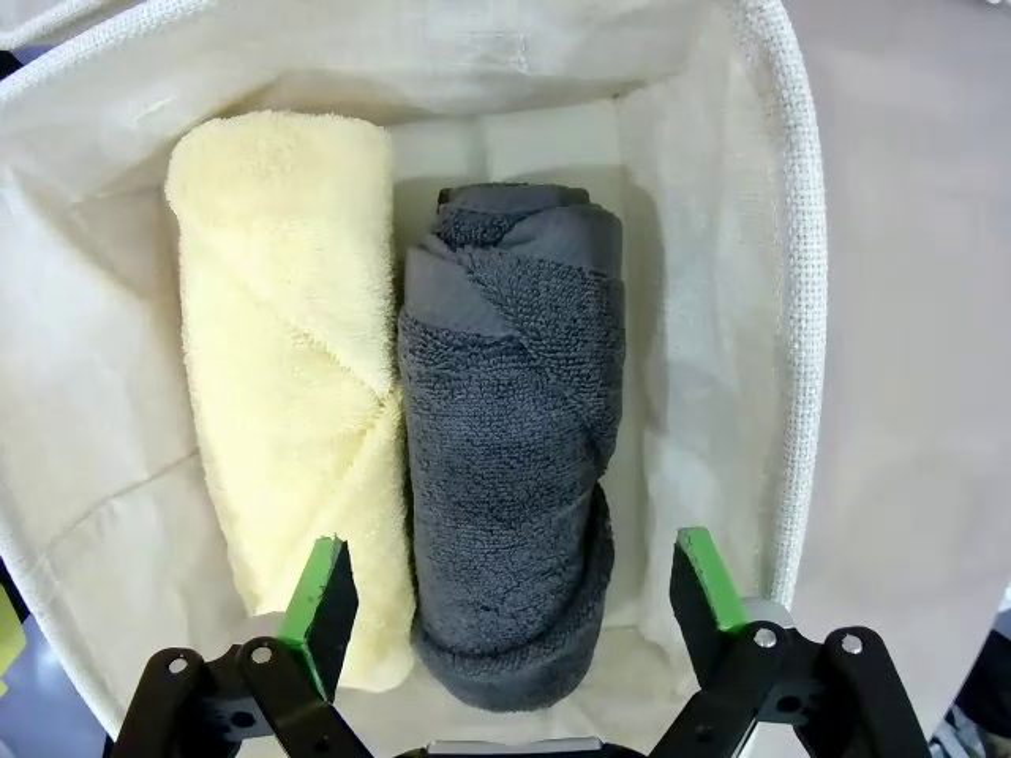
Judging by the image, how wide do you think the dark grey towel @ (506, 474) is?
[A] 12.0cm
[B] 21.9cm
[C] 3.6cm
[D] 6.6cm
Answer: D
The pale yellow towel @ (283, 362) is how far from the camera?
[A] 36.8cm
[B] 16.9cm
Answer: B
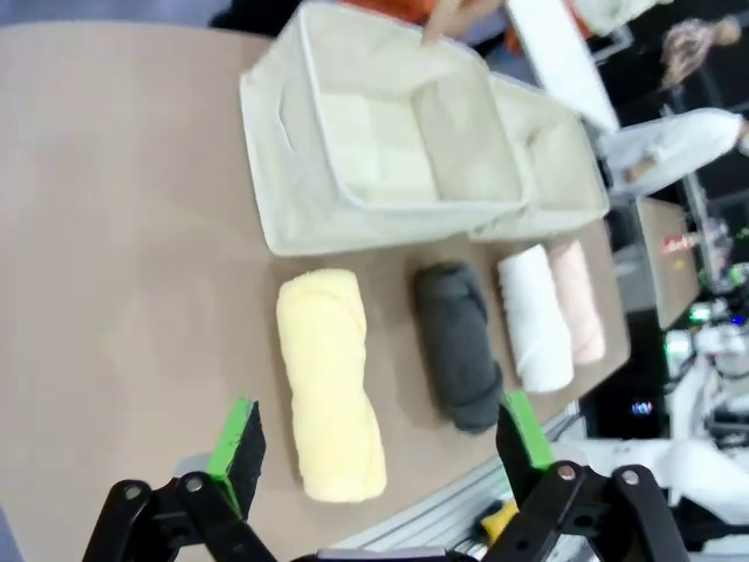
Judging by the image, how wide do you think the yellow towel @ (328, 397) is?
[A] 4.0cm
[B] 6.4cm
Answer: B
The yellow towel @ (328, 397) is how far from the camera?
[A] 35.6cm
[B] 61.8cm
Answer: A
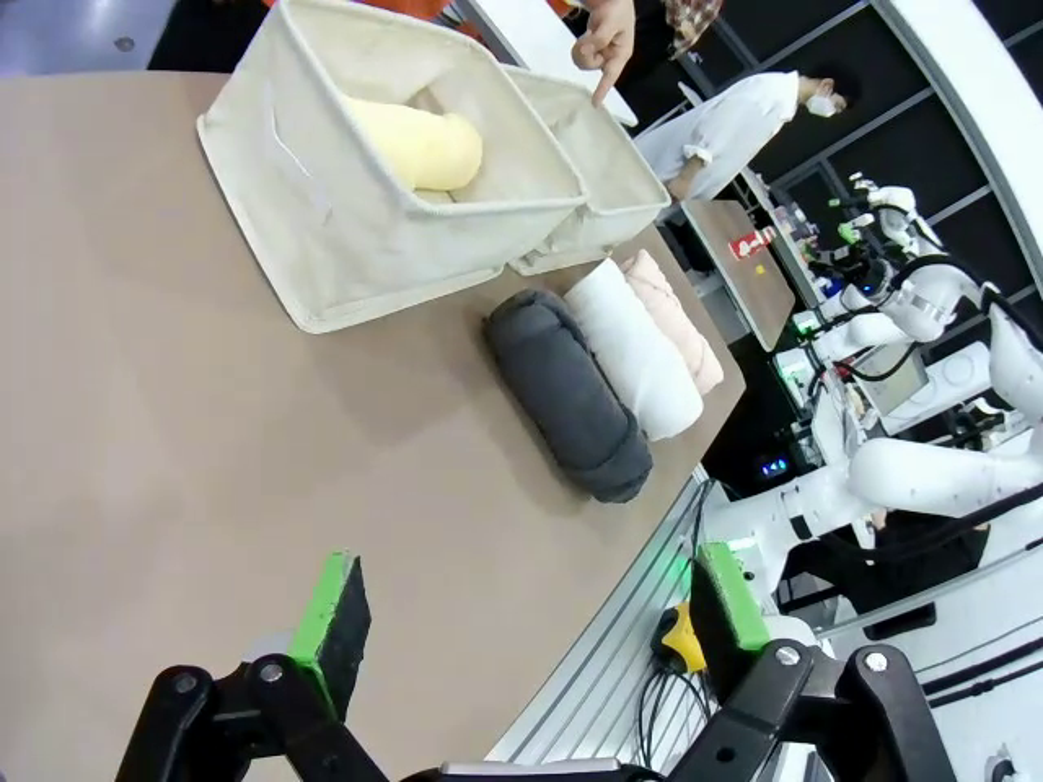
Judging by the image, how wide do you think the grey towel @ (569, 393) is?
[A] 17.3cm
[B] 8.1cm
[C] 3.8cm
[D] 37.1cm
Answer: B
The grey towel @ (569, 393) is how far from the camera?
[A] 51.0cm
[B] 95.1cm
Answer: A
